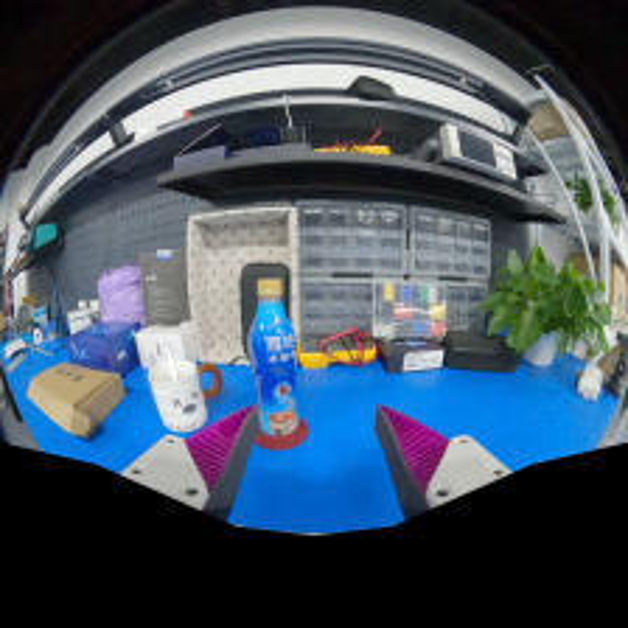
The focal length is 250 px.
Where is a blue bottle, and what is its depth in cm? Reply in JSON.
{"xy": [270, 335], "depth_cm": 34.7}
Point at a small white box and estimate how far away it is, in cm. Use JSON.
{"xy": [152, 343], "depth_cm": 60.6}
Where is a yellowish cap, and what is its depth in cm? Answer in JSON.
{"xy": [264, 287], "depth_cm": 34.5}
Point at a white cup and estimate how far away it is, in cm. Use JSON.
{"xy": [180, 407], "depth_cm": 36.1}
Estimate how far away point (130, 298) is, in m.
0.677
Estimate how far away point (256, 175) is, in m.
0.625
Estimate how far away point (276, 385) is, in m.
0.367
